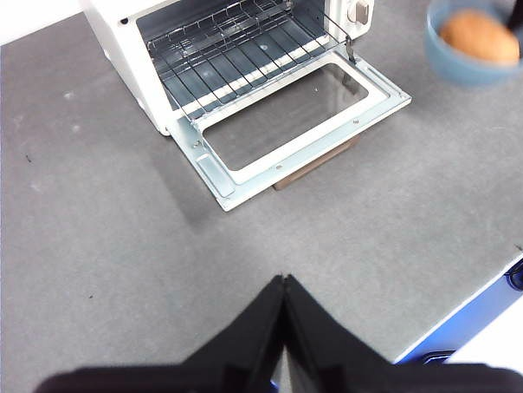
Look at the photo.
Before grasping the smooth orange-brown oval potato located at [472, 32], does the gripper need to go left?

no

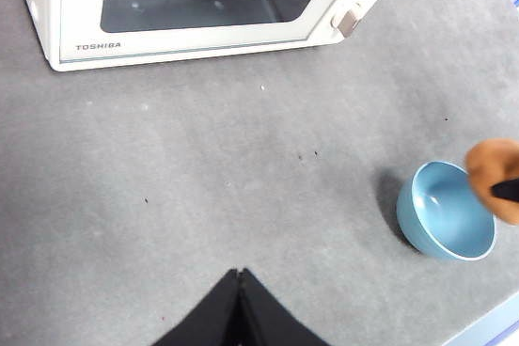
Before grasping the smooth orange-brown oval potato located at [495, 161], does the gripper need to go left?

no

